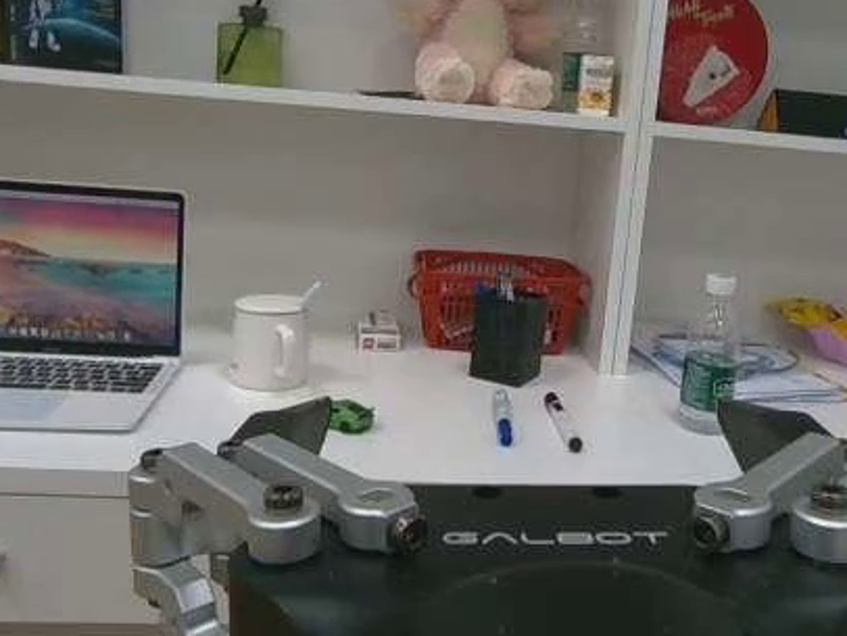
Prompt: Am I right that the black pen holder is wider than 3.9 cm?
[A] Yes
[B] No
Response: A

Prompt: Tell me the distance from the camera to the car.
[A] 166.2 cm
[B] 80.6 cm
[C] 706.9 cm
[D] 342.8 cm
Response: B

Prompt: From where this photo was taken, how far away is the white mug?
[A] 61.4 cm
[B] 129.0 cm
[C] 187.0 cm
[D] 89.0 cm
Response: D

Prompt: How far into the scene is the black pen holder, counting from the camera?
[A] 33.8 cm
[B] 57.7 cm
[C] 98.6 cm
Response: C

